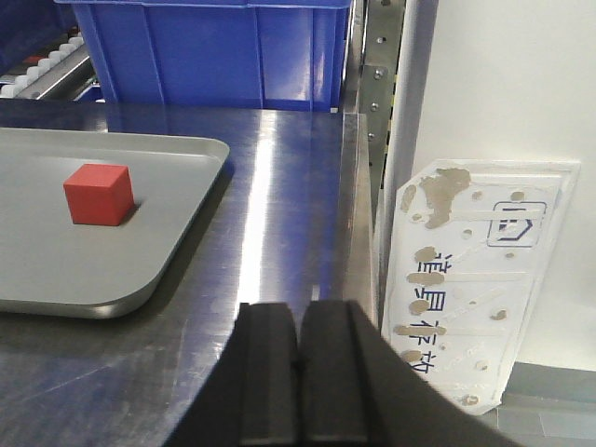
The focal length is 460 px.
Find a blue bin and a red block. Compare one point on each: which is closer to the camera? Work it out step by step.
Blue bin: at (226, 53), depth ≈ 56.9 cm
Red block: at (98, 190), depth ≈ 33.9 cm
Compare the depths: 33.9 < 56.9
Answer: red block
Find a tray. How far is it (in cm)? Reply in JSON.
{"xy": [65, 269], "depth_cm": 30.7}
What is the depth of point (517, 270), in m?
0.94
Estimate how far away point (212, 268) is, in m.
0.32
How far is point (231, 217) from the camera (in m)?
0.37
